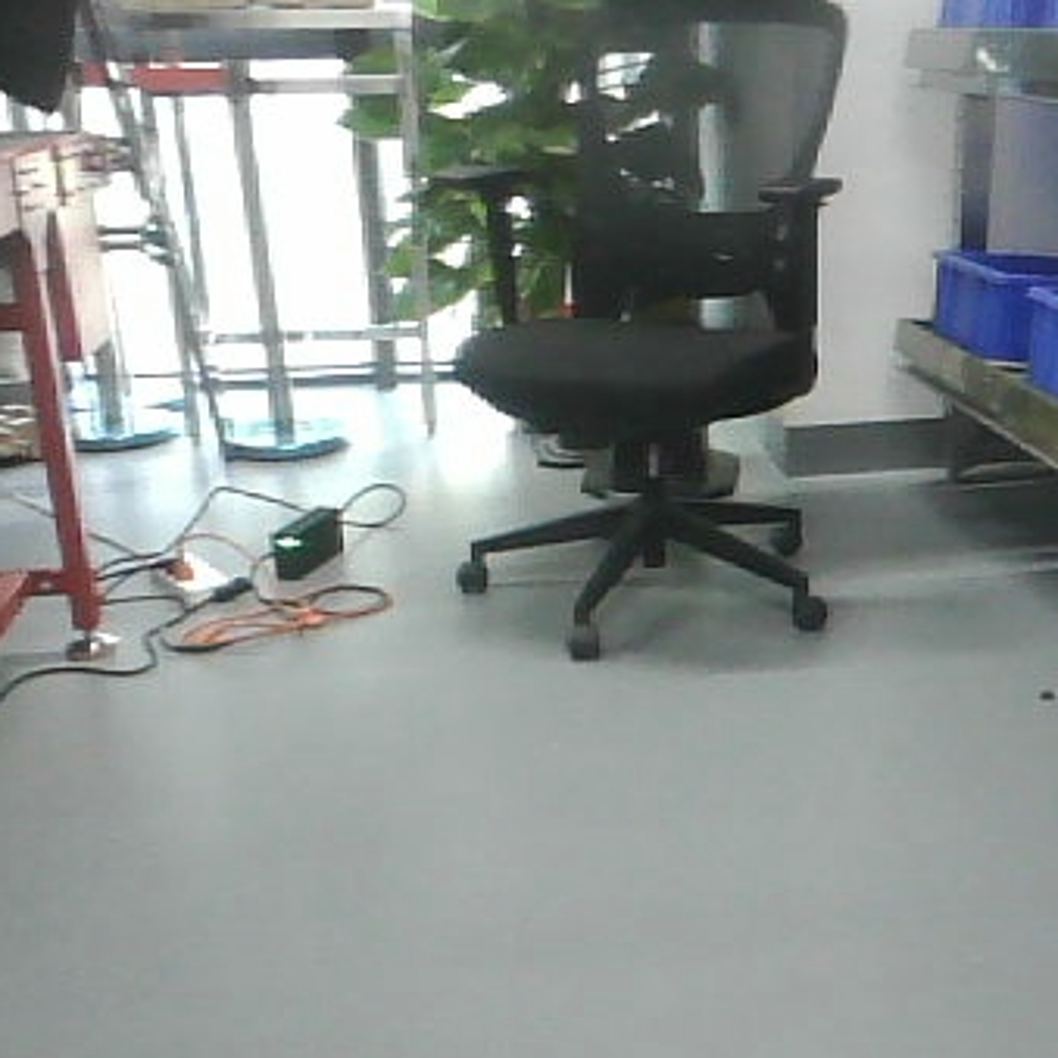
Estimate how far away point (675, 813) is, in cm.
207.7
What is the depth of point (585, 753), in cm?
222.7
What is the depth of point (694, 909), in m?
1.846
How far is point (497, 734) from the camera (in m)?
2.275
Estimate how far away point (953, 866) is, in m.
1.910
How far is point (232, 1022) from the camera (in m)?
1.637
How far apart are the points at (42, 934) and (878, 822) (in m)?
1.049
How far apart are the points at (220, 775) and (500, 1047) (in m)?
0.784
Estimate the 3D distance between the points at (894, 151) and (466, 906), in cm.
202.4
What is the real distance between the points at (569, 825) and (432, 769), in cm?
25.1
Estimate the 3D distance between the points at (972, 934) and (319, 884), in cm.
79.8
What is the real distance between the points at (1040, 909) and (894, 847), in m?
0.212
